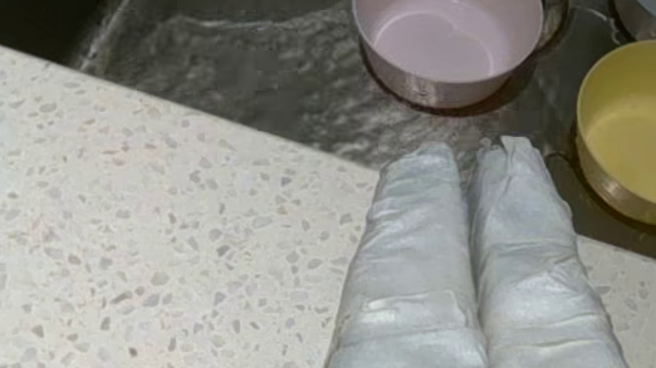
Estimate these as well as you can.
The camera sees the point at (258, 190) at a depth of 25.4 centimeters.
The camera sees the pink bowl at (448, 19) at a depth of 56.7 centimeters.
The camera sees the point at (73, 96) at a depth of 27.3 centimeters.
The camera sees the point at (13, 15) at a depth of 49.7 centimeters.
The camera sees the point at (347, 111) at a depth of 54.1 centimeters.
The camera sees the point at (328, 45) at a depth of 56.7 centimeters.
